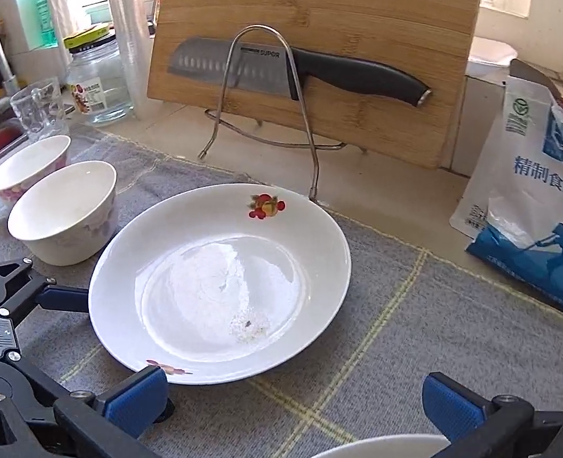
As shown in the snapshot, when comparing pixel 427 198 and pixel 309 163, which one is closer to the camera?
pixel 427 198

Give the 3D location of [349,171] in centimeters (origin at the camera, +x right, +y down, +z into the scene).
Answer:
(6.7, -5.8, 39.2)

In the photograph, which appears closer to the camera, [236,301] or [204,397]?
[204,397]

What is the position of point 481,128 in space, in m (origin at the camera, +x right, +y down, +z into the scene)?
(0.189, -0.102, 0.339)

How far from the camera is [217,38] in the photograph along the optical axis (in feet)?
1.239

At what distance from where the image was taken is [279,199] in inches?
12.49

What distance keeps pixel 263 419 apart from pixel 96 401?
141mm

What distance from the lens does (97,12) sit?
72.7 cm

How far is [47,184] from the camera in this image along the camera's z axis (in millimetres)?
341

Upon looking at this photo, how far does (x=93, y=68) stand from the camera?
1.643 ft

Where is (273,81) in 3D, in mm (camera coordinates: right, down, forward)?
(-8, -136, 348)

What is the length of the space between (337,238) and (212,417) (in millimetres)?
143

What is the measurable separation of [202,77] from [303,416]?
0.344 metres

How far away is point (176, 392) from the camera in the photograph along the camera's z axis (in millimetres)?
224

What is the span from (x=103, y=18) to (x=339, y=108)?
705mm

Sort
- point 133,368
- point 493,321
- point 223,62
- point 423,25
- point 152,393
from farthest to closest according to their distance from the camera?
1. point 223,62
2. point 423,25
3. point 493,321
4. point 133,368
5. point 152,393

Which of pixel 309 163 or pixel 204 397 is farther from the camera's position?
pixel 309 163

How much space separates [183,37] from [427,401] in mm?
428

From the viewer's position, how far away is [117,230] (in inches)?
13.87

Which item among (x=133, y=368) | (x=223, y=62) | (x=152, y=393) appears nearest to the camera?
(x=152, y=393)

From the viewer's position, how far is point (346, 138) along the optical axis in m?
0.331

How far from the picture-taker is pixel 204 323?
25.9 cm

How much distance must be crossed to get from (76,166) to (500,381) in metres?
0.399
